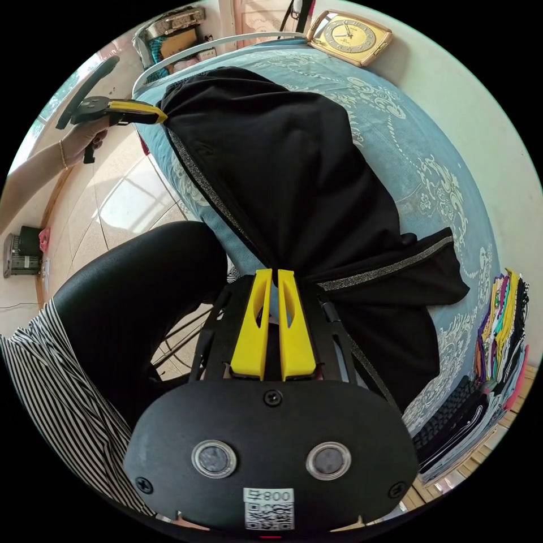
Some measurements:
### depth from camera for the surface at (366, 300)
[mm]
It's roughly 236 mm from the lens.

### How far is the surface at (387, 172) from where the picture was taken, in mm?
Somewhere near 264 mm.

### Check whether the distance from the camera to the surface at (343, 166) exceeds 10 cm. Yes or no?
Yes.

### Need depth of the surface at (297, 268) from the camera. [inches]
The depth is 9.5 in.

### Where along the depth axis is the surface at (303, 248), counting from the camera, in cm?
24.1 cm from the camera.

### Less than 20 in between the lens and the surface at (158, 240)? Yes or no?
Yes.

